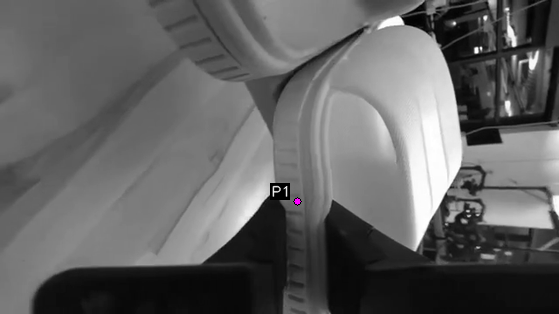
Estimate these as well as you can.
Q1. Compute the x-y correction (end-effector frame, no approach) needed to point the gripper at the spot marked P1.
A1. 0.4 centimetres left, 1.3 centimetres up.

